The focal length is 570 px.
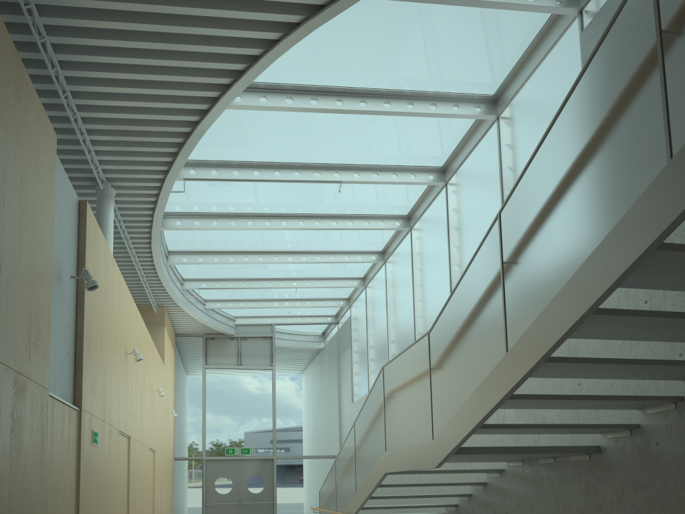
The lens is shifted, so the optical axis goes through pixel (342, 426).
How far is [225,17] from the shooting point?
5.01m

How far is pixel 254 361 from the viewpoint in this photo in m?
16.6

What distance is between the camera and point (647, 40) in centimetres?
254

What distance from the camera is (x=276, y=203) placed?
9.55 metres

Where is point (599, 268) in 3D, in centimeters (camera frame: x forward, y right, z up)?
(283, 128, 79)

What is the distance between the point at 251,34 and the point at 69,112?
2.02 metres

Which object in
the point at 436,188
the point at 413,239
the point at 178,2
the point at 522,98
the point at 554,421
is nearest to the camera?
the point at 178,2

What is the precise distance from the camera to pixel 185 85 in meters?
5.78

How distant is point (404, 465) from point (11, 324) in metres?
3.71

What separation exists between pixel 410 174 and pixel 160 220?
153 inches

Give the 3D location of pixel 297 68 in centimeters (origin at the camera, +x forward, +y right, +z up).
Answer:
(631, -50, 398)

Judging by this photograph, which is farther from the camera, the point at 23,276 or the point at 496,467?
the point at 496,467

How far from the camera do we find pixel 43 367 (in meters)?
4.20

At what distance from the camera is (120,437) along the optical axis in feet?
24.9

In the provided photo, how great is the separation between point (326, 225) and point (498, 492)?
5851 mm

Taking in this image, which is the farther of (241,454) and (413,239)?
(241,454)

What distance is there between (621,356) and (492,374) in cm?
172

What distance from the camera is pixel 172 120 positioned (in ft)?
20.9

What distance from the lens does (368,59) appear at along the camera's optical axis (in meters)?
6.28

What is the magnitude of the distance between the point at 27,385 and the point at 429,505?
577 centimetres

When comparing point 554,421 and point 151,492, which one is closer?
point 554,421

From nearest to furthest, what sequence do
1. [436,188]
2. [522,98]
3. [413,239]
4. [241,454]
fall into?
[522,98] → [436,188] → [413,239] → [241,454]

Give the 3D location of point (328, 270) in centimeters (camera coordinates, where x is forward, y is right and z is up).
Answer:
(1309, -32, 362)
